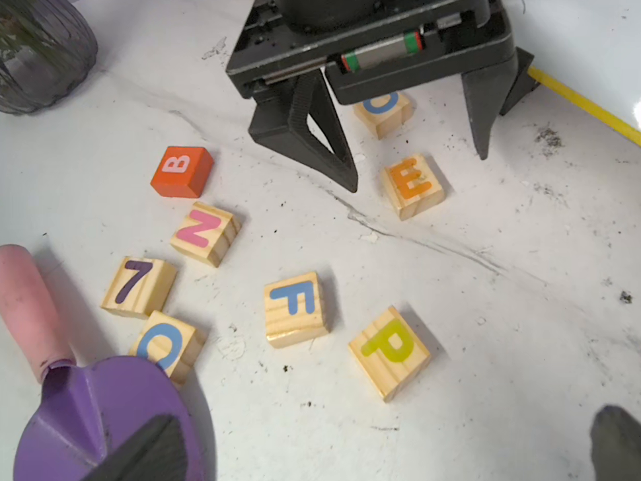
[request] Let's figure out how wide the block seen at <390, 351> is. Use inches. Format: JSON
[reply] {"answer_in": 1.1}
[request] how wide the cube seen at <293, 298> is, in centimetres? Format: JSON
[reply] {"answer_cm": 3.0}
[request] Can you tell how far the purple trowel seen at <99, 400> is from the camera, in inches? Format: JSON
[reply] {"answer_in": 8.3}
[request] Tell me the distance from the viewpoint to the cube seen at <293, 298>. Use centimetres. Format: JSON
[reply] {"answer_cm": 23.6}
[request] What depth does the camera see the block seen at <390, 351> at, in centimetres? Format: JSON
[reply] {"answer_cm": 21.5}
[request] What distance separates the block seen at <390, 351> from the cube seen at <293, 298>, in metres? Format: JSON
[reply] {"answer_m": 0.059}
